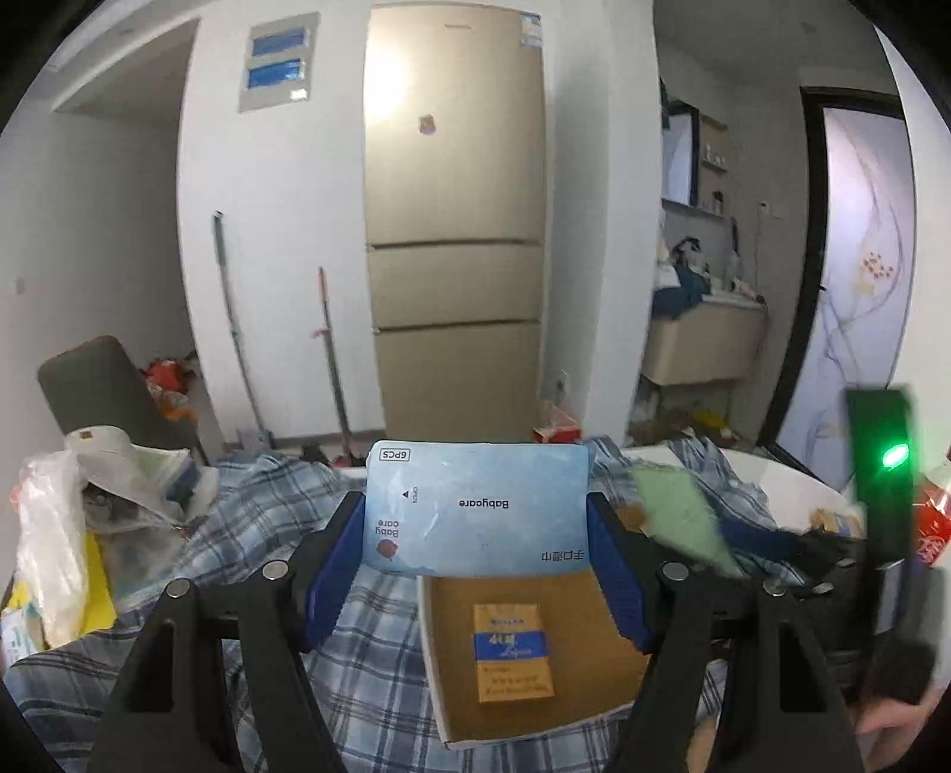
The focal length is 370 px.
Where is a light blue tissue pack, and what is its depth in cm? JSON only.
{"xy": [447, 508], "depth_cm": 11.0}
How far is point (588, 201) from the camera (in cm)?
118.0
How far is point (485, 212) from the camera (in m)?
0.946
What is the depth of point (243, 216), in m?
1.169
